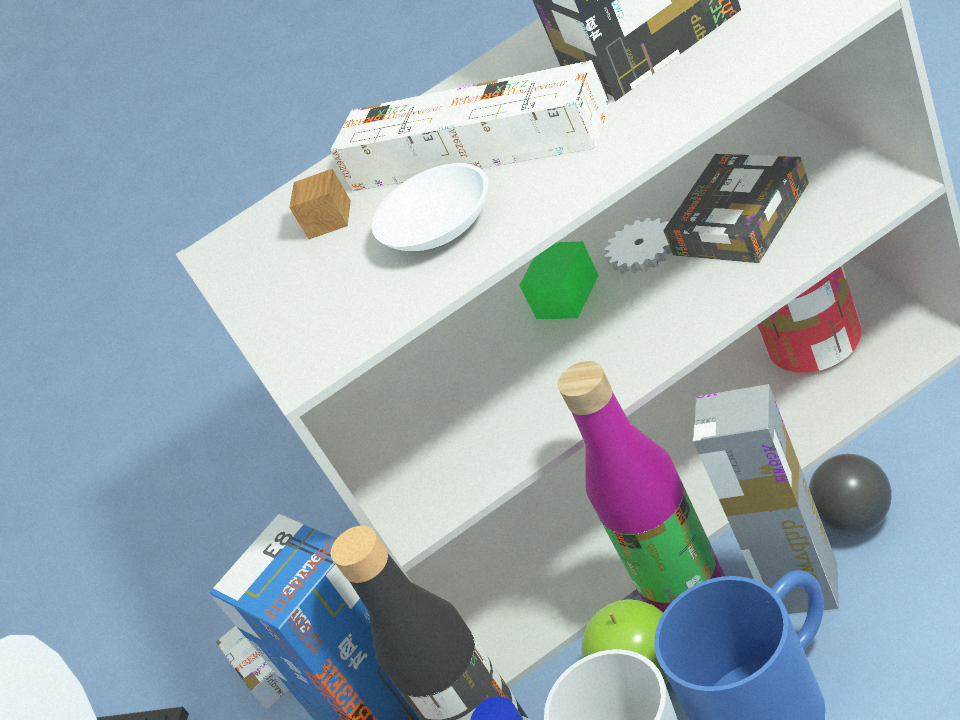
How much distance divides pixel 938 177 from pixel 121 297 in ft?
3.268

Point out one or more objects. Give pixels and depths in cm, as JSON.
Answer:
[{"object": "bottle", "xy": [637, 493], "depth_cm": 91.5}, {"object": "block", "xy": [320, 204], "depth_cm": 95.7}]

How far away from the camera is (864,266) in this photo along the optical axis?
47.04 inches

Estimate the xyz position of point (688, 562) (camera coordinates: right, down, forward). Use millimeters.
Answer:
(140, 136, 960)

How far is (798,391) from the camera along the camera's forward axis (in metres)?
1.122

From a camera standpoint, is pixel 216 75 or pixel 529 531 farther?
pixel 216 75

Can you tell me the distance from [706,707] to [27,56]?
188.2 cm

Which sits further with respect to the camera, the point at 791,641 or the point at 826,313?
the point at 826,313

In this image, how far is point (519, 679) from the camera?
103.4cm

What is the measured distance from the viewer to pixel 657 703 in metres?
0.889

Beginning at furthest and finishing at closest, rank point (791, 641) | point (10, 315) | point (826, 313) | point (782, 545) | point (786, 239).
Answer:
point (10, 315) → point (826, 313) → point (786, 239) → point (782, 545) → point (791, 641)

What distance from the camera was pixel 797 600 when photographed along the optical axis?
971 mm

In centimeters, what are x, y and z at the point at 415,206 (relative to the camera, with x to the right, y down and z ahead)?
(-4.2, -10.1, 94.1)

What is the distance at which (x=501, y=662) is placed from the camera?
3.428ft

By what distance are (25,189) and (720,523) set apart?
4.216 ft

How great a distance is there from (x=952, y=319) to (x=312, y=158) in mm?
863

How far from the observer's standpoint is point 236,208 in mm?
1711

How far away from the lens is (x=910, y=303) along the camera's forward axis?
3.750 feet
